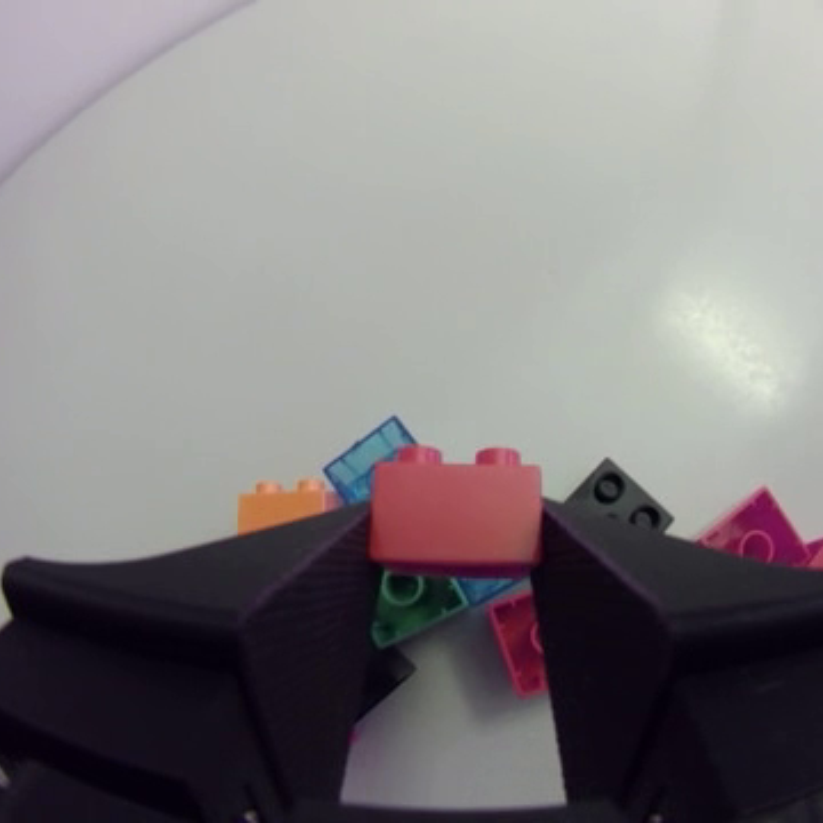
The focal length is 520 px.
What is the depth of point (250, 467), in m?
0.20
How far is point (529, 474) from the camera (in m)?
0.09
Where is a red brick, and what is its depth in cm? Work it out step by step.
Location: (458, 508)
Endpoints: (453, 574), (456, 462)
Size in pixels = sqrt((456 - 453)^2 + (574 - 462)^2) = 112 px
Physical size: about 2.1 cm
Distance = focal length * physical size / size in pixels = 520 * 2.1 / 112 = 9.8 cm
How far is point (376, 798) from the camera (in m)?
0.14
